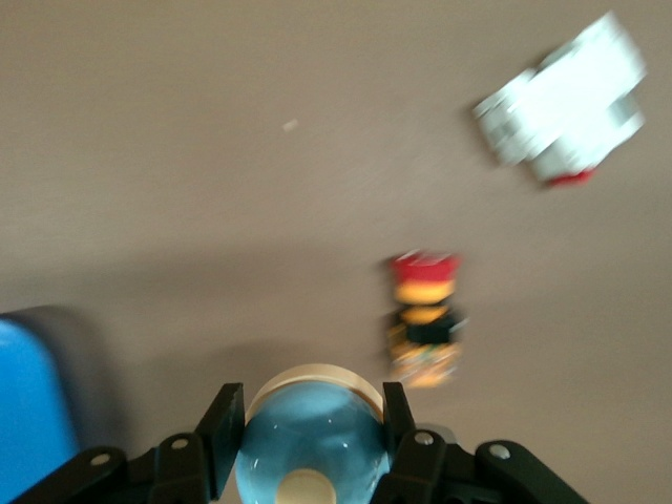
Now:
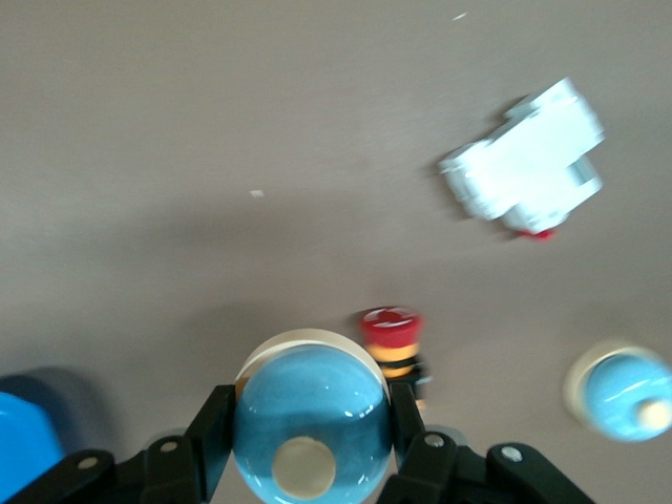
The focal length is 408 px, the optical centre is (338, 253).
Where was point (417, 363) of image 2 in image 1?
[450, 309]
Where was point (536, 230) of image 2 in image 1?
[576, 170]
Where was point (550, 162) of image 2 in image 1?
[591, 99]
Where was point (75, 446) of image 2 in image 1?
[69, 398]
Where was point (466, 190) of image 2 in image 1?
[505, 129]
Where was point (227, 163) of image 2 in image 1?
[261, 94]
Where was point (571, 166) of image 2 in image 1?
[611, 107]
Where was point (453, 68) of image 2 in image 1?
[490, 15]
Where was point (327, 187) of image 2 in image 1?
[361, 125]
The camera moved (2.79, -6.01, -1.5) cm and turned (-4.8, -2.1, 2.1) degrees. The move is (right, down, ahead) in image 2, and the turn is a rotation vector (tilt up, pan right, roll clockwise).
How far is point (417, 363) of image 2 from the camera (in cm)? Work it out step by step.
Same point in image 1: (450, 309)
Lens distortion: small
Corrected for the turn = (450, 309) rotated by (4.8, 2.1, -2.1) degrees = (467, 270)
Shift in y = 270 - 363 = -93 px
Pixels from centre = 270 - 253 = 17 px
Depth = (focal length × move down - pixels from centre × move ahead) / shift = (408 × (-6.01) - 17 × (-1.5)) / (-93) = (-2452.08 - (-25.5)) / (-93) = -2426.58 / (-93) = 26.1 cm
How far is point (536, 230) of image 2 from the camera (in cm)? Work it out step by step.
Same point in image 1: (576, 170)
Lens distortion: small
Corrected for the turn = (576, 170) rotated by (4.8, 2.1, -2.1) degrees = (598, 122)
Shift in y = 122 - 230 = -108 px
Pixels from centre = 122 - 253 = -131 px
Depth = (focal length × move down - pixels from centre × move ahead) / shift = (408 × (-6.01) - (-131) × (-1.5)) / (-108) = (-2452.08 - 196.5) / (-108) = -2648.58 / (-108) = 24.5 cm
